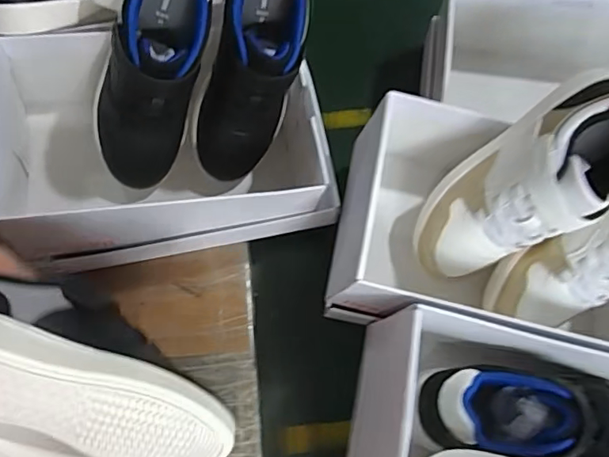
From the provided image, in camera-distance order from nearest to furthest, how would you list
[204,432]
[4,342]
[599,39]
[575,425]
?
[4,342] → [204,432] → [575,425] → [599,39]

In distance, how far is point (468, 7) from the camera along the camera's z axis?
1.999 ft

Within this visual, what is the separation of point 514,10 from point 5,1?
0.541m

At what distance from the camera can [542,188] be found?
42.2 cm

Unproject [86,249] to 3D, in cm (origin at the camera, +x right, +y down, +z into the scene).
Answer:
(-21.3, 2.0, 49.5)

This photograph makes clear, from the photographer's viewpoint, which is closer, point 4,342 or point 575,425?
point 4,342

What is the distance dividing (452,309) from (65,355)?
284 mm

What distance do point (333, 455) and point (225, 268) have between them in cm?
21.6

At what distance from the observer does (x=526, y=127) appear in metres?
0.469

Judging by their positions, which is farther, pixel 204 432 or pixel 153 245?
pixel 153 245

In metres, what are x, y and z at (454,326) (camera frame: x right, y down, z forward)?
(0.120, 0.079, 0.431)

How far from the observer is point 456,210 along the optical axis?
1.585 ft

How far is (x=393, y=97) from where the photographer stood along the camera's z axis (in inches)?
18.84

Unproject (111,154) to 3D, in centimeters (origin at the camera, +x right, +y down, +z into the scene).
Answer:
(-19.1, -7.4, 49.9)

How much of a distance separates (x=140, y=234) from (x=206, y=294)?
97mm

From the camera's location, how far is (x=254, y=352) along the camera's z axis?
1.741ft

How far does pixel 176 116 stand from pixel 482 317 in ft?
1.022

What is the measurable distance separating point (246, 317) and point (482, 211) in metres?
0.252

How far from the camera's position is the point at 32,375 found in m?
0.294

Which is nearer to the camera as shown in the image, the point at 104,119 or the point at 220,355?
the point at 104,119

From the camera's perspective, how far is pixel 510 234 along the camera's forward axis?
1.503 ft

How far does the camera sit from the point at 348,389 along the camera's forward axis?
549mm

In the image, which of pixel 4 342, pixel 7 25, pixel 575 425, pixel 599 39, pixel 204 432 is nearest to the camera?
pixel 4 342
